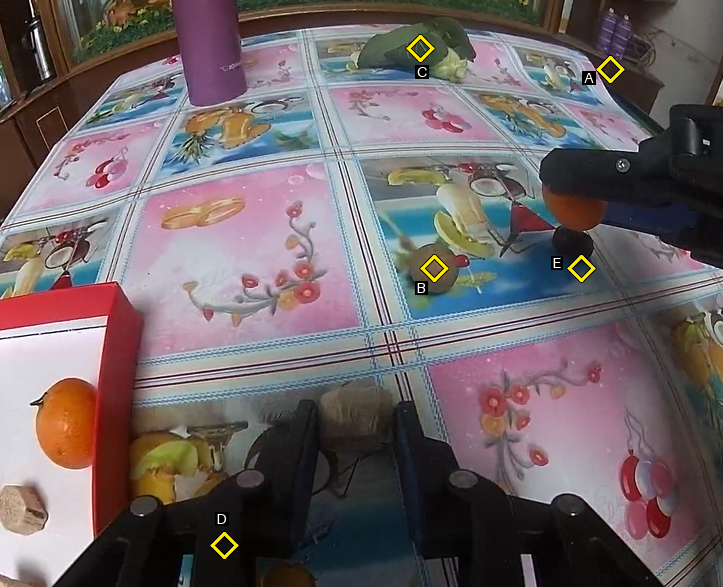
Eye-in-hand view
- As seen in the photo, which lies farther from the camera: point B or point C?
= point C
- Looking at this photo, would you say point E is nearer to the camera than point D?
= No.
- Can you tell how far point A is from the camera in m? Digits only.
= 0.940
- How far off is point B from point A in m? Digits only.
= 1.500
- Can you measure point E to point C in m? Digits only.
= 0.312
